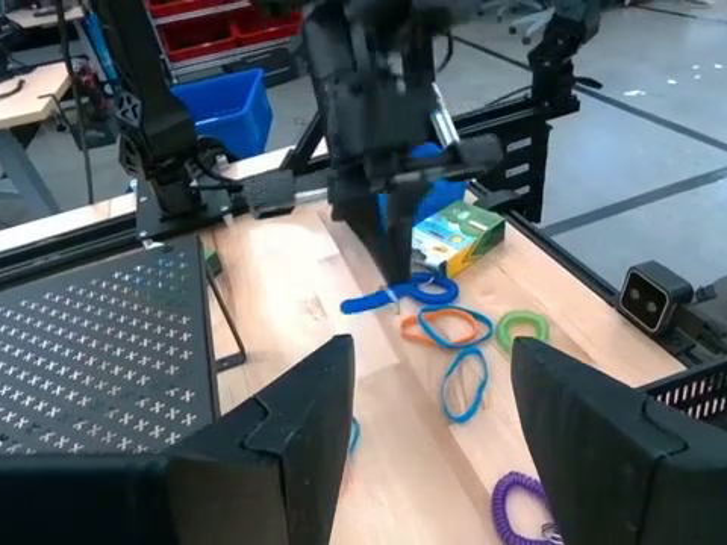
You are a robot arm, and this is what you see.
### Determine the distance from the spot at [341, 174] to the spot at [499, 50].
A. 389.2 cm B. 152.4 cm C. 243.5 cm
A

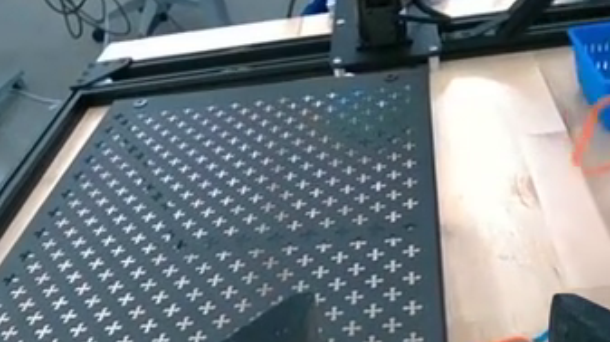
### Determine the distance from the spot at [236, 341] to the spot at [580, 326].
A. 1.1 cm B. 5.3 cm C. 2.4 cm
B

